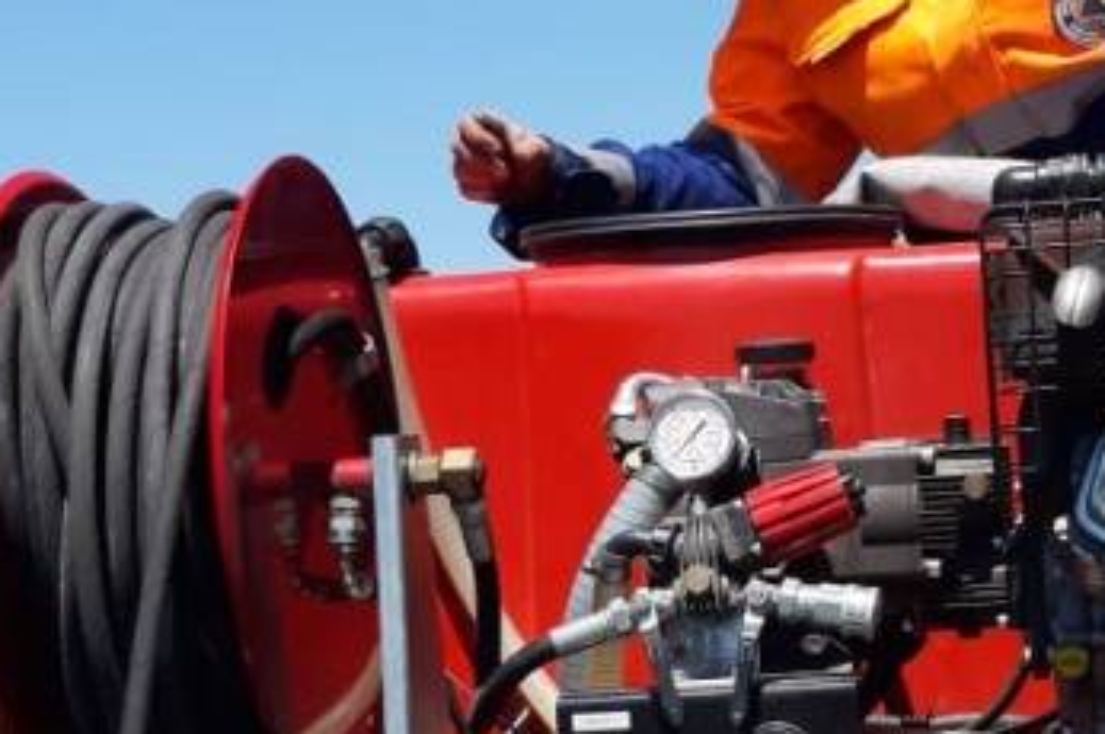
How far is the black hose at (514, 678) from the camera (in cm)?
351.0
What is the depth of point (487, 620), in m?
3.755
